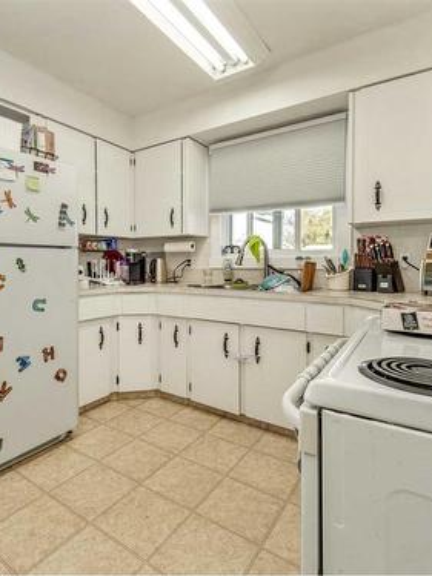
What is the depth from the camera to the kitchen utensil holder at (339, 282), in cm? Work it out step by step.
Edges: (325, 280), (350, 280)
True size across the view ≈ 16.2 cm
Size in the image = 350 - 325 = 25 px
Focal length ≈ 360 px
Depth = focal length * true size / size in the image = 360 * 16.2 / 25 = 233.3 cm
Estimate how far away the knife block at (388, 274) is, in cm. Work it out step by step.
Edges: (390, 260), (390, 292)
True size across the view ≈ 19.3 cm
Size in the image = 292 - 260 = 32 px
Depth = focal length * true size / size in the image = 360 * 19.3 / 32 = 217.1 cm
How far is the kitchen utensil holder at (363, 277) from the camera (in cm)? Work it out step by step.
Edges: (364, 267), (364, 291)
True size across the view ≈ 15.3 cm
Size in the image = 291 - 267 = 24 px
Depth = focal length * true size / size in the image = 360 * 15.3 / 24 = 229.5 cm
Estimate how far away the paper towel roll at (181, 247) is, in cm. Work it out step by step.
Edges: (163, 247), (195, 246)
True size across the view ≈ 28.8 cm
Size in the image = sqrt((195 - 163)^2 + (247 - 246)^2) = 32 px
Depth = focal length * true size / size in the image = 360 * 28.8 / 32 = 324.0 cm
